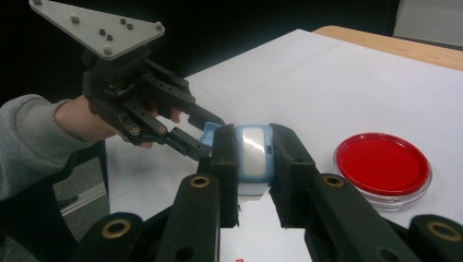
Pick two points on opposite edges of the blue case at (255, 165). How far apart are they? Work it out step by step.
Real size ≈ 2.8 cm
Edges: (253, 124), (257, 195)
Size in the image = √((257 − 253)² + (195 − 124)²) = 71 px
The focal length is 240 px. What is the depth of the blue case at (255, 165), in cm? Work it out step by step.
Depth = focal length × real size ÷ size in the image = 240 × 2.8 ÷ 71 = 9.5 cm
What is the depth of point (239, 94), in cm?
42.0
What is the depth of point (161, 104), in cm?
25.3
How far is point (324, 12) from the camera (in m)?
0.80
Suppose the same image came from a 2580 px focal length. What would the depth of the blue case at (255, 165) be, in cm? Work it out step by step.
Depth = focal length × real size ÷ size in the image = 2580 × 2.8 ÷ 71 = 101.7 cm
